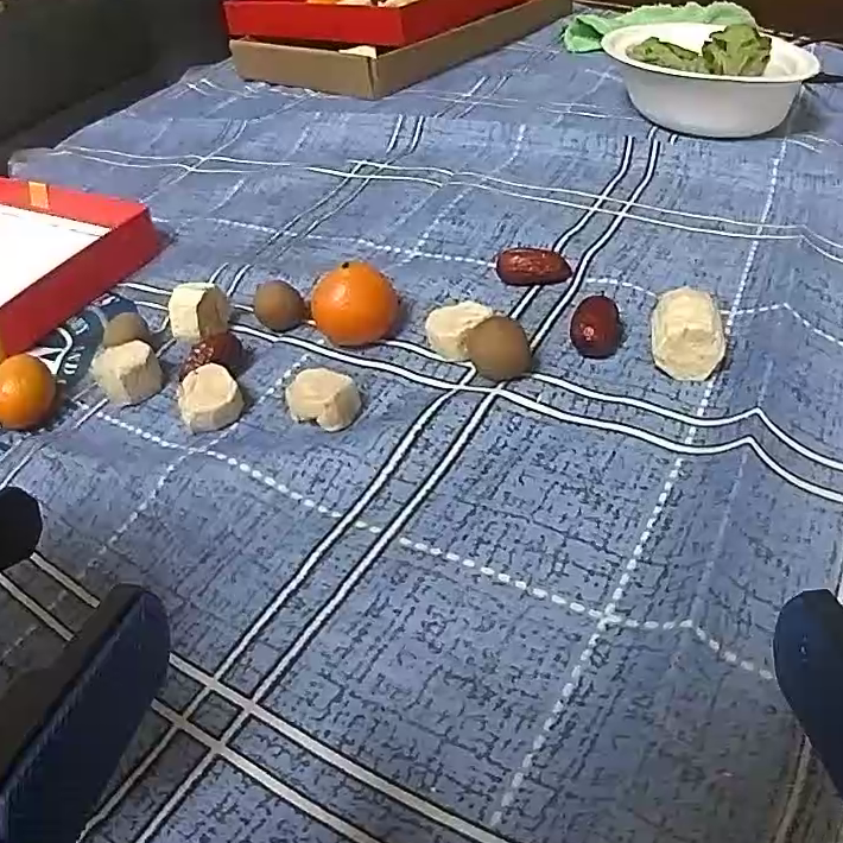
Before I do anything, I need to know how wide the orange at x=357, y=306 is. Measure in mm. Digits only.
36
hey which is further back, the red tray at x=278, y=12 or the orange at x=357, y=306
red tray
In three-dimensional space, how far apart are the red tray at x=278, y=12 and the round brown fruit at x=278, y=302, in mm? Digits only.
437
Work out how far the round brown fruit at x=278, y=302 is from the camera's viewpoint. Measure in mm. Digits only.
307
